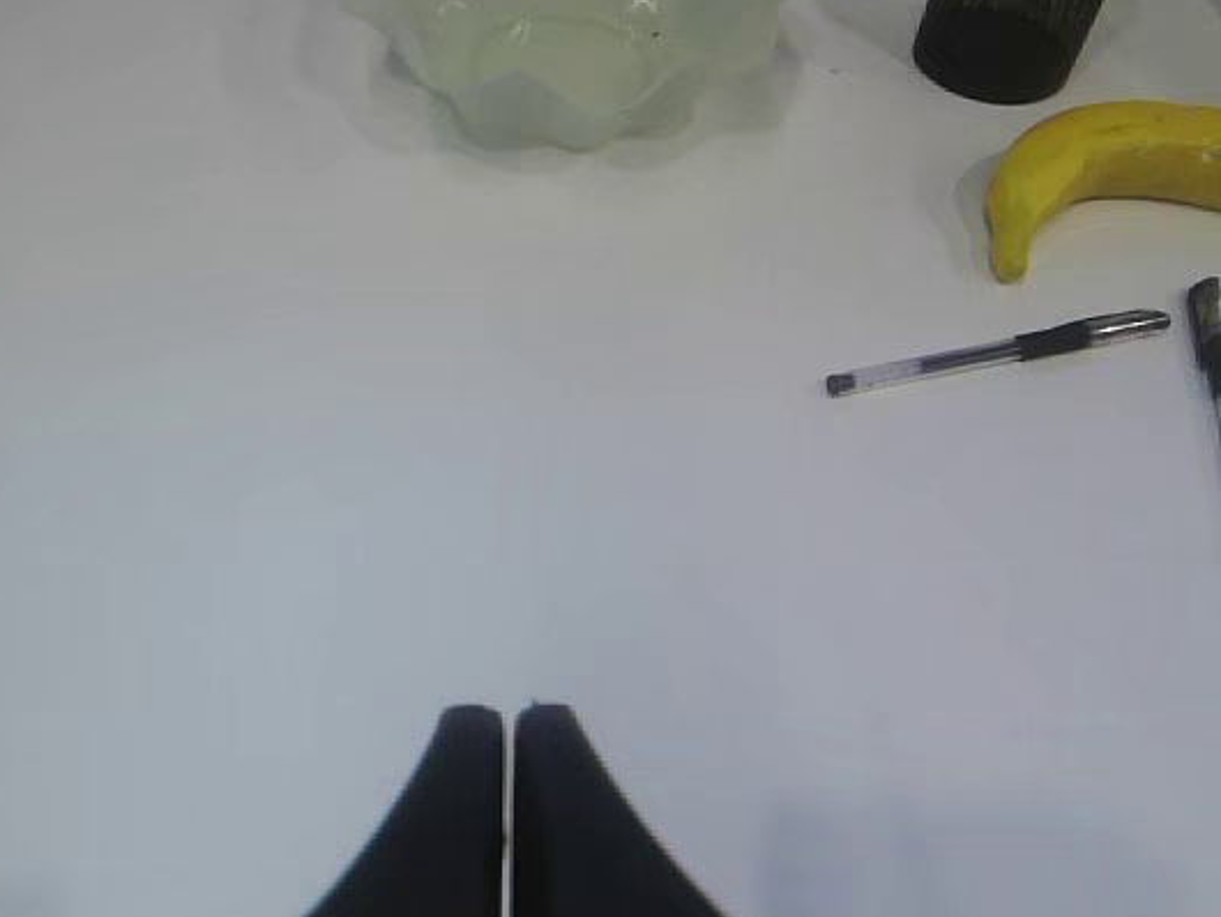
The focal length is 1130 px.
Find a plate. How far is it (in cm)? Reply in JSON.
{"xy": [565, 51], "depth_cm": 59.1}
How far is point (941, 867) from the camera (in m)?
0.34
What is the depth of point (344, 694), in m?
0.37
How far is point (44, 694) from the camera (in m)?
0.36
